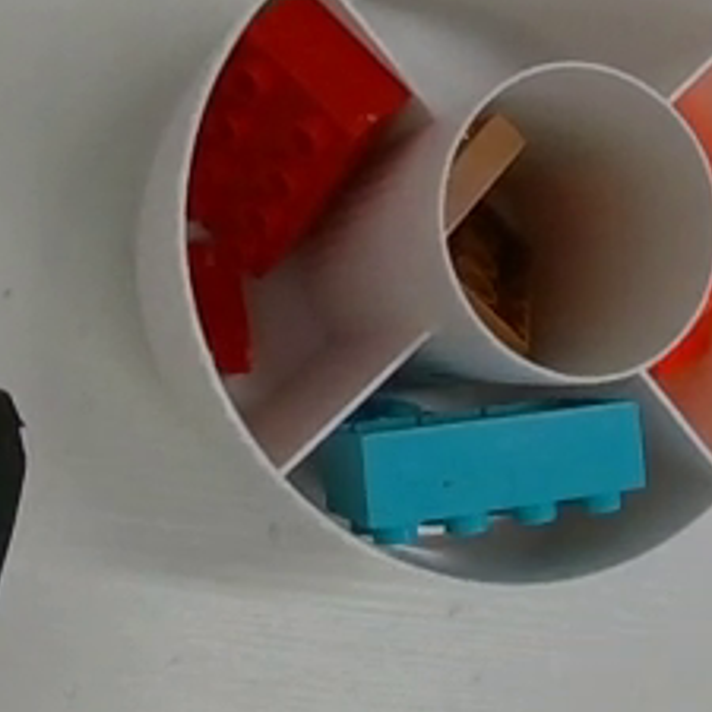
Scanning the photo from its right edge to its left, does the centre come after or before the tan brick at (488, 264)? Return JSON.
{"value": "after"}

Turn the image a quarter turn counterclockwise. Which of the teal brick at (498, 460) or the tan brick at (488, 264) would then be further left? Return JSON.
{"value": "the tan brick"}

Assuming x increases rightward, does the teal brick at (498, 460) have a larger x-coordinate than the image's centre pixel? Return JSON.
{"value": "yes"}

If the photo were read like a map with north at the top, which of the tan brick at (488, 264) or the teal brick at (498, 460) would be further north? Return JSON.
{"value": "the tan brick"}

